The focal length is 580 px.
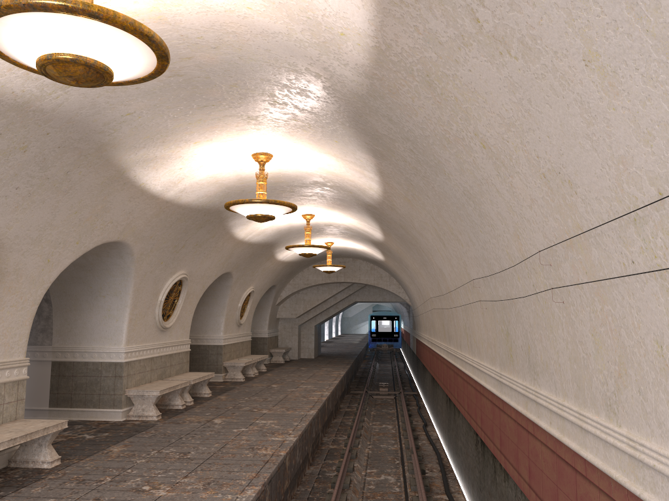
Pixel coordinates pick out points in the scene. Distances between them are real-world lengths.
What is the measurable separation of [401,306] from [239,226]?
76.8 feet

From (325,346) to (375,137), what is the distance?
97.3 ft

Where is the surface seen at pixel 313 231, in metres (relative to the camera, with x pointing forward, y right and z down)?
(15.39, -0.56, -0.49)

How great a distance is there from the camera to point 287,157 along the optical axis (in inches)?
322

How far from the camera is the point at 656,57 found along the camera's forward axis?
171 cm

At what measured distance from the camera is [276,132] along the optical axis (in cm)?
705

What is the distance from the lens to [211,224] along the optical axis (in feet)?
35.9

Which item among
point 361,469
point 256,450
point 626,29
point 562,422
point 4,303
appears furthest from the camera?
point 361,469

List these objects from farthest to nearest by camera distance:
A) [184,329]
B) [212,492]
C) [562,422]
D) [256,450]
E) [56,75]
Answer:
[184,329] > [256,450] > [212,492] > [562,422] > [56,75]

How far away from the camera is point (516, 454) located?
5.15 metres

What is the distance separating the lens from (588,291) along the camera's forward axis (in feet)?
9.86

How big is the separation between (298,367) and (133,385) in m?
10.2

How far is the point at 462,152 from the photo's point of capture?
4.12 meters

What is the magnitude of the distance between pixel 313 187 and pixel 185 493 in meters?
5.61

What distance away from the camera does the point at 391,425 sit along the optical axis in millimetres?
15558

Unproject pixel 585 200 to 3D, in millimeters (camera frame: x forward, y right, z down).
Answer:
(2651, 1149, -229)

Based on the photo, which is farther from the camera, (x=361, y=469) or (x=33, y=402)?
(x=361, y=469)

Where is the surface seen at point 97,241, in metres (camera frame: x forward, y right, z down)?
(8.00, -3.27, -0.12)

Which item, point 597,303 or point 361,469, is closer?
point 597,303

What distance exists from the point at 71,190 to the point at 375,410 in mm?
13393

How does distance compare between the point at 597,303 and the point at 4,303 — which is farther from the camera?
the point at 4,303

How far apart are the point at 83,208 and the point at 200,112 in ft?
6.83

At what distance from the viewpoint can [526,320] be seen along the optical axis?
4480 millimetres
